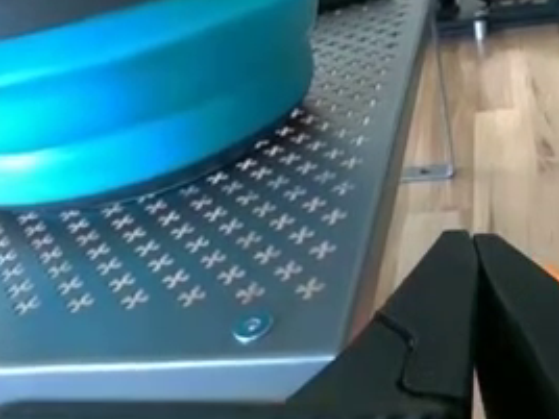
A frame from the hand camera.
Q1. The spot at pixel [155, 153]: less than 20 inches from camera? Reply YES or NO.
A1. YES

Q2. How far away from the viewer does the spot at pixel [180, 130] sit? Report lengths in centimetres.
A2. 22 centimetres

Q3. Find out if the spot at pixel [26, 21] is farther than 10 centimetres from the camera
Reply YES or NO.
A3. YES

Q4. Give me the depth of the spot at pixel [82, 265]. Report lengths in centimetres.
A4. 21 centimetres

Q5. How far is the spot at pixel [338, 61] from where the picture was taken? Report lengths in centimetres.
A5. 32 centimetres

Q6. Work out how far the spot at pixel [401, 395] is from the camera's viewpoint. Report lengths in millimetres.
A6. 60 millimetres

